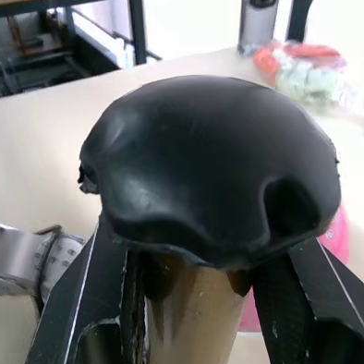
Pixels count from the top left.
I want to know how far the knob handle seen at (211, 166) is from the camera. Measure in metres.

0.057 metres

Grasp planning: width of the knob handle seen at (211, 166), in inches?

1.9 inches

